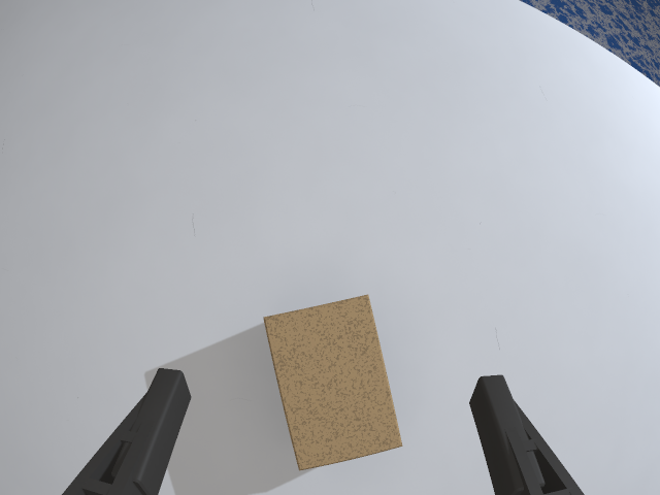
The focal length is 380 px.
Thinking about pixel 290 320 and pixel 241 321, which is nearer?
pixel 290 320

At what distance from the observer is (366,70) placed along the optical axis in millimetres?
224

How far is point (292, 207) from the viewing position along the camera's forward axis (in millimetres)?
201

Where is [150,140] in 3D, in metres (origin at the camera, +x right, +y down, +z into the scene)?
(-0.107, -0.064, 0.206)

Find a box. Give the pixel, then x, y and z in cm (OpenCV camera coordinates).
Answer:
[333,382], at (0.2, 5.5, 15.1)

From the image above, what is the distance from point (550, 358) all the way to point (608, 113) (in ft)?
0.641

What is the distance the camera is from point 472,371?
0.615 ft

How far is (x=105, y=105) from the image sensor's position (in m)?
0.210

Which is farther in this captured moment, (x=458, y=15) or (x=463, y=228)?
(x=458, y=15)

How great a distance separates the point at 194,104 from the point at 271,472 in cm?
21.2

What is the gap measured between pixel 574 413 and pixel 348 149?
209mm

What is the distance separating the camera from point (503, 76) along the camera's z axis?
23.1 cm

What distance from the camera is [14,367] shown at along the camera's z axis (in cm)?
17.1

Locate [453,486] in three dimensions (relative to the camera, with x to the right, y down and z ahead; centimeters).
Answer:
(6.7, 12.9, 17.3)

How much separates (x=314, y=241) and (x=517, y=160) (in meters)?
0.136

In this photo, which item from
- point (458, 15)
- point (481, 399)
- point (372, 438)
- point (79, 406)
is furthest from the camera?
point (458, 15)

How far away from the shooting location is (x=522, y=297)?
198 millimetres

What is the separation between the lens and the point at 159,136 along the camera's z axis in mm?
207
